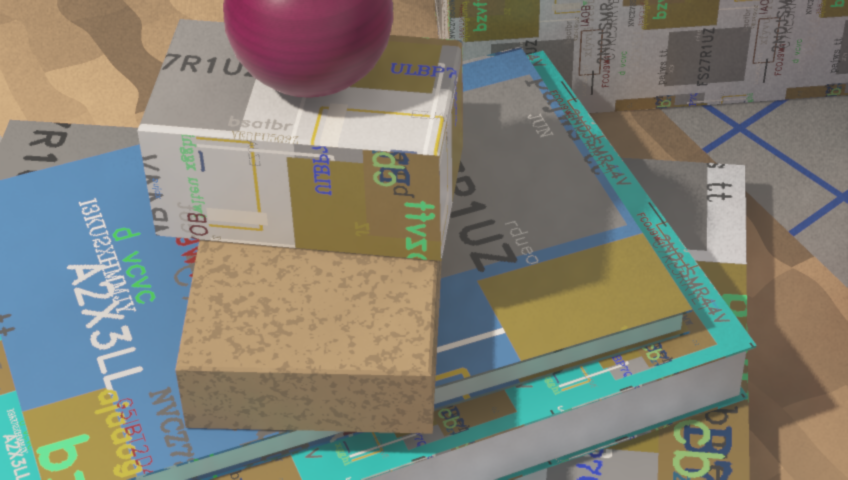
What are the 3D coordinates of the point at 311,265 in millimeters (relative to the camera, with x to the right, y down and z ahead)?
(-30, 7, 480)

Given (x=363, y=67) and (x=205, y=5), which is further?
(x=205, y=5)

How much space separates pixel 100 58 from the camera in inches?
25.79

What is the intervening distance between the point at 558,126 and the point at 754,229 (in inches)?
3.17

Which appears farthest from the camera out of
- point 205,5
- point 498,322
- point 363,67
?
point 205,5

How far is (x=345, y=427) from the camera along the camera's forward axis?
1.541ft

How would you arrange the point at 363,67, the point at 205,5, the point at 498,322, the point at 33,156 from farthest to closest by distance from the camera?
the point at 205,5, the point at 33,156, the point at 498,322, the point at 363,67

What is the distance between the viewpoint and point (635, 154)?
2.014ft

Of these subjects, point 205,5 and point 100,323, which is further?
point 205,5

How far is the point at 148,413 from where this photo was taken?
0.478 meters

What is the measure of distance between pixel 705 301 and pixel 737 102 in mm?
135

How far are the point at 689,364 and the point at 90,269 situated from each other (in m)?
0.170

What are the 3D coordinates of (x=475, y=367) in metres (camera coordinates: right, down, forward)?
(0.014, 0.034, 0.487)

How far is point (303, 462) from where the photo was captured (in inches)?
18.81

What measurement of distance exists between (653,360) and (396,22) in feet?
0.701

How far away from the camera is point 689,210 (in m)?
0.574

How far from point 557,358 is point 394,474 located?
0.055 meters

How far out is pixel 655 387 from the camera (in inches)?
19.71

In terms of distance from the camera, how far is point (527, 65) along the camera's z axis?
574 mm

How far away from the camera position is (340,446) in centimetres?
48.1

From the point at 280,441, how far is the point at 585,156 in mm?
134

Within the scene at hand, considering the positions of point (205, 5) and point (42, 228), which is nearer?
point (42, 228)

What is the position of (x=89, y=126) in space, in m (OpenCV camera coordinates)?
(-0.112, -0.038, 0.608)
